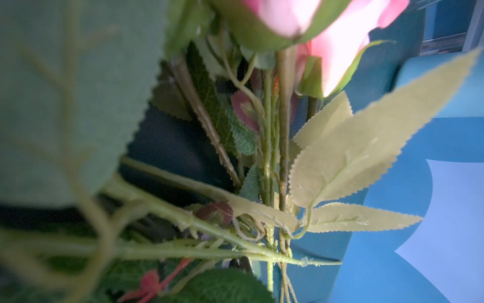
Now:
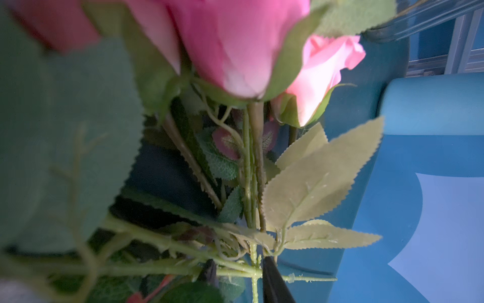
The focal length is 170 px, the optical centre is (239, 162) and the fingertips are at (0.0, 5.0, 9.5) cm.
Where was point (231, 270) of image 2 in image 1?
[251, 254]
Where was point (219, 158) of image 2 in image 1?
[237, 130]
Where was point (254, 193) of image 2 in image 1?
[274, 171]
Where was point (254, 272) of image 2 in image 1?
[273, 256]
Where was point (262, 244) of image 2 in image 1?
[283, 226]
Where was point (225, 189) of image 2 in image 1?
[242, 166]
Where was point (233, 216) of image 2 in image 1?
[252, 196]
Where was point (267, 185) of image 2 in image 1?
[299, 155]
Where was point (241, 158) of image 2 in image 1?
[259, 131]
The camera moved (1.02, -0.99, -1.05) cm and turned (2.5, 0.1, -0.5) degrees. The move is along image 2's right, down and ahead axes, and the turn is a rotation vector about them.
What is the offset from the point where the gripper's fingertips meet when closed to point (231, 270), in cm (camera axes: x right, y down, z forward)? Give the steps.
In image 1: (251, 254)
Lens distortion: small
With the camera's turn undone = (251, 254) rotated by (-2.5, -0.1, 0.5) degrees = (250, 264)
Shift in x = 250 - 231 = 19 px
Pixels from centre = 250 - 239 = 11 px
Depth = (focal length * move right - pixels from centre * move ahead) / shift = (170 * 1.02 - 11 * (-1.05)) / 19 = (173.4 - (-11.55)) / 19 = 184.95 / 19 = 9.7 cm
Right of the camera ≈ -0.5 cm
Down from the camera ≈ 5.8 cm
Offset = (right, down, depth) - fingertips = (-0.5, 5.8, 9.7) - (0.0, 5.0, 9.5) = (-0.5, 0.8, 0.2) cm
If I closed now, would that point be between the fingertips? yes
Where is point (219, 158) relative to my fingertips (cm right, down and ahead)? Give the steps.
In image 1: (237, 130)
Lens distortion: small
With the camera's turn undone = (237, 130) rotated by (-2.5, -0.1, 0.5) degrees = (237, 138)
Shift in y = 138 - 158 = -20 px
Pixels from centre = 138 - 162 = -24 px
Depth = (focal length * move down - pixels from centre * move ahead) / shift = (170 * (-0.99) - (-24) * (-1.05)) / (-20) = (-168.3 - 25.2) / (-20) = -193.5 / (-20) = 9.7 cm
Right of the camera = (x - centre x) * depth / focal length = (219 - 239) * 9.7 / 170 = -1.1 cm
Down from the camera = (y - centre y) * depth / focal length = (158 - 162) * 9.7 / 170 = -0.2 cm
Offset = (right, down, depth) - fingertips = (-1.1, -0.2, 9.7) - (0.0, 5.0, 9.5) = (-1.1, -5.2, 0.2) cm
If I closed now, would that point be between the fingertips? no
